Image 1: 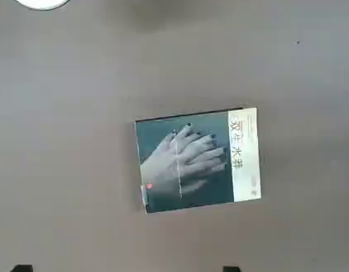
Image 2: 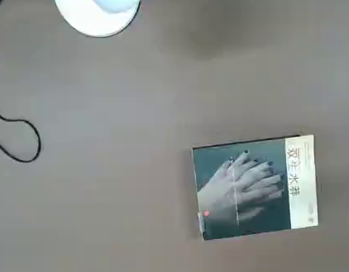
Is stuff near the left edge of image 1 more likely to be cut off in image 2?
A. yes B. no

B

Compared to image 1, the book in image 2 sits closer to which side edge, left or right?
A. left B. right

B

